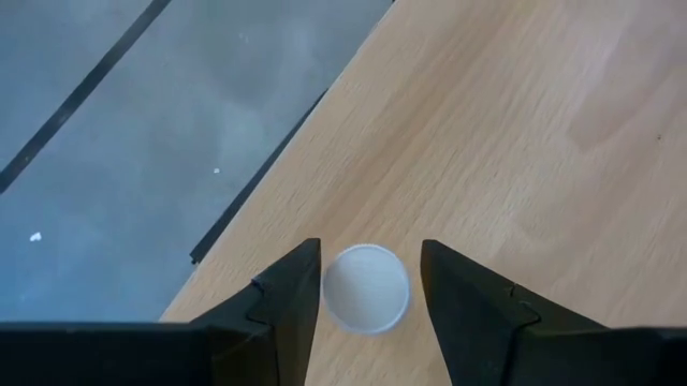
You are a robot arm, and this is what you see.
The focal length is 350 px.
The distance from the camera to the point at (418,167) exceeds that to the point at (288,329) by 4.3 inches.
How much farther the point at (292,49) is than the point at (554,308) from the camera: 44.0 inches.
In camera coordinates, the white-capped bottle seen at (366,288) has a depth of 3.9 inches.
The point at (381,73) sits 7.5 inches from the camera.
